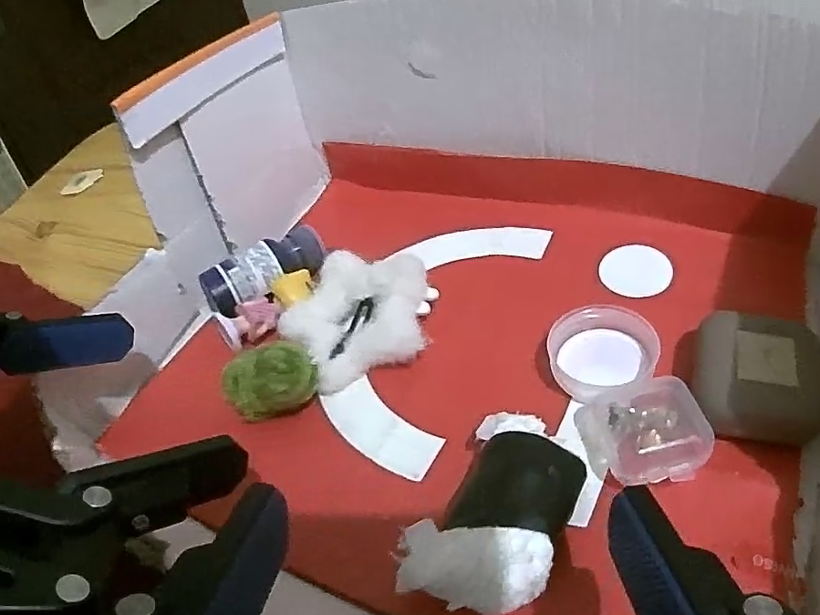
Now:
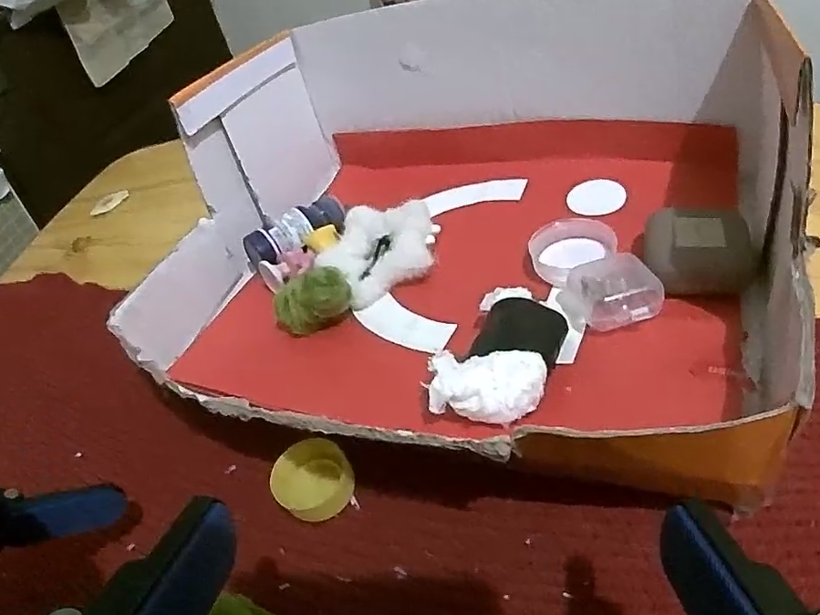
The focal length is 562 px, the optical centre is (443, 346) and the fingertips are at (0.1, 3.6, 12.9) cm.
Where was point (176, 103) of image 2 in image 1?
[121, 107]
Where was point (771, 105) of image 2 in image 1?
out of view
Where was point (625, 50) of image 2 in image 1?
[696, 90]
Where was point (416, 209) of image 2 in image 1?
[409, 267]
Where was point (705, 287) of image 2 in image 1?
[763, 435]
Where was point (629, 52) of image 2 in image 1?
[702, 93]
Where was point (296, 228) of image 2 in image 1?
[262, 269]
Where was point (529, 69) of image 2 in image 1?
[571, 95]
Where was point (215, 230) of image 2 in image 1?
[165, 263]
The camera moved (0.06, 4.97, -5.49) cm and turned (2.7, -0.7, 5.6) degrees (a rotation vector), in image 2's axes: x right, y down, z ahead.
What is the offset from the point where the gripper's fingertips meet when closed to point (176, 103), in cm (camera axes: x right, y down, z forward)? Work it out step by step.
Match in image 1: (121, 107)
Lens distortion: too large to triangulate
Depth ~ 24.0 cm
Right of the camera ~ -13.4 cm
Down from the camera ~ -12.2 cm
Offset = (right, down, depth) - fingertips = (-13.4, -12.2, 24.0) - (0.1, 3.6, 12.9) = (-13.5, -15.8, 11.1) cm
Between the fingers? no
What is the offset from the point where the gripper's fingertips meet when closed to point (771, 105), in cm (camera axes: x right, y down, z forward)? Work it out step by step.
Match in image 1: out of view, so can't triangulate
Depth ~ 19.4 cm
Right of the camera ~ 14.0 cm
Down from the camera ~ -10.3 cm
Offset = (right, down, depth) - fingertips = (14.0, -10.3, 19.4) - (0.1, 3.6, 12.9) = (13.9, -13.9, 6.5) cm
Between the fingers? no
